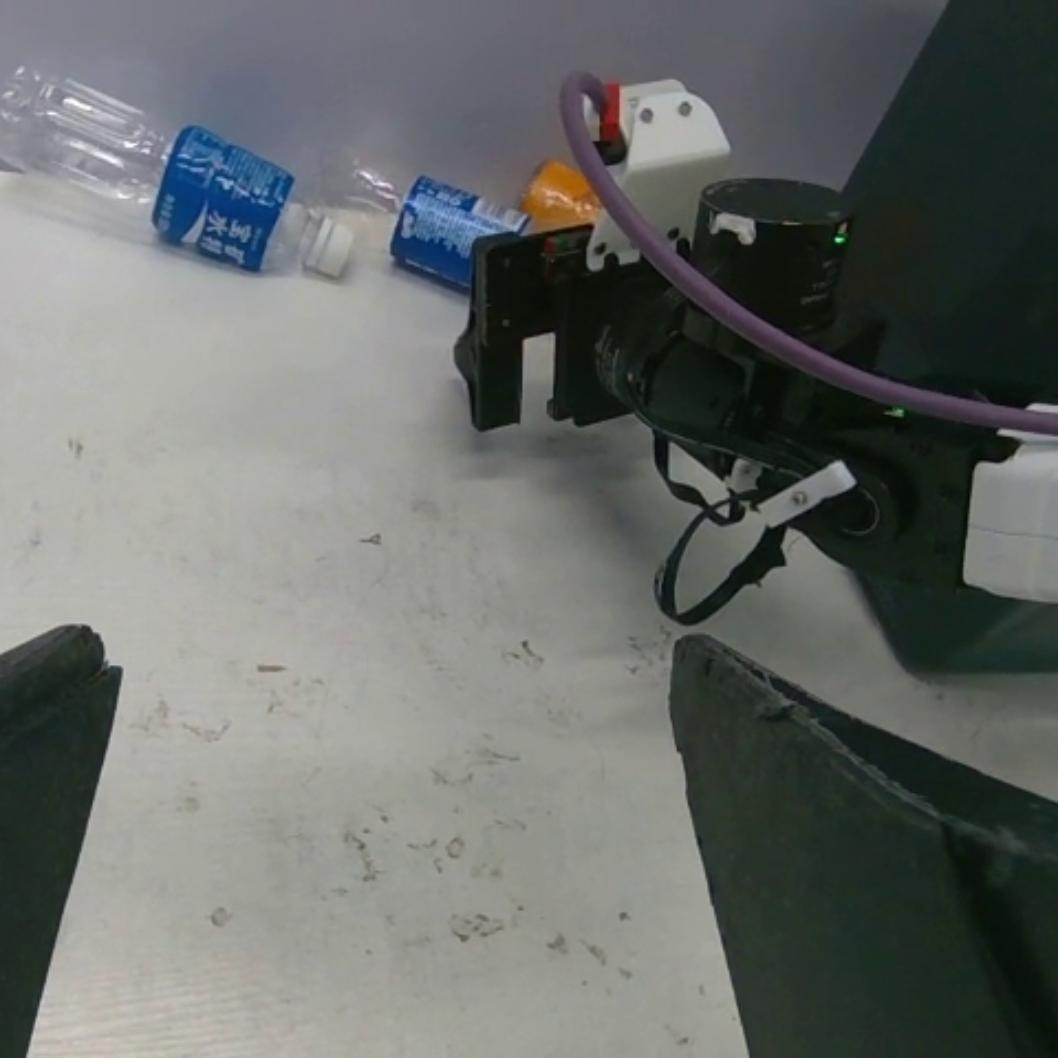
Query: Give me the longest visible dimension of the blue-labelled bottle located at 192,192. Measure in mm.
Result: 211
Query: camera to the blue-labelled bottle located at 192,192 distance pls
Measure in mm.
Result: 554
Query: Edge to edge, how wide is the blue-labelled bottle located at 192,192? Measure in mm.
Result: 70
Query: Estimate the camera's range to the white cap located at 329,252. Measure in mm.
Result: 594
